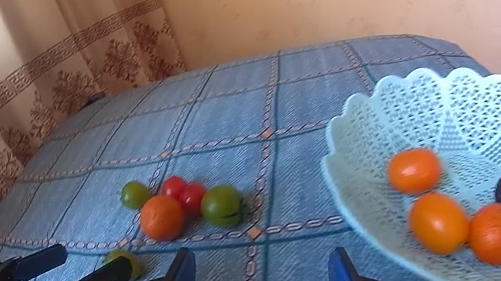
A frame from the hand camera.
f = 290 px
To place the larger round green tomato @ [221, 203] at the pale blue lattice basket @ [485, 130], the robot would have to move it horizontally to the right in the image.
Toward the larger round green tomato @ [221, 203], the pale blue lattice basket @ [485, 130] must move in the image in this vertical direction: down.
